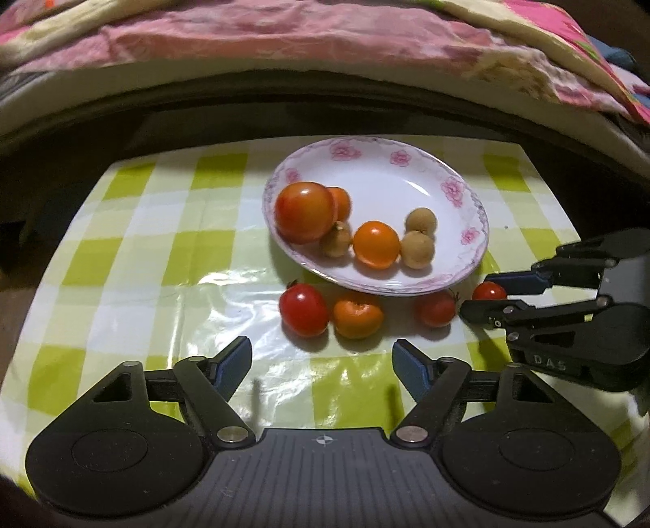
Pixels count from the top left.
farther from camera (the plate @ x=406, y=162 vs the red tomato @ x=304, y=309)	the plate
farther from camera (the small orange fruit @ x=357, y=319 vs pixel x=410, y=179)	pixel x=410, y=179
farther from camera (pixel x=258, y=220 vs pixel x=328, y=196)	pixel x=258, y=220
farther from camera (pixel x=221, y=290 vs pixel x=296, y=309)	pixel x=221, y=290
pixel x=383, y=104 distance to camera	11.9 inches
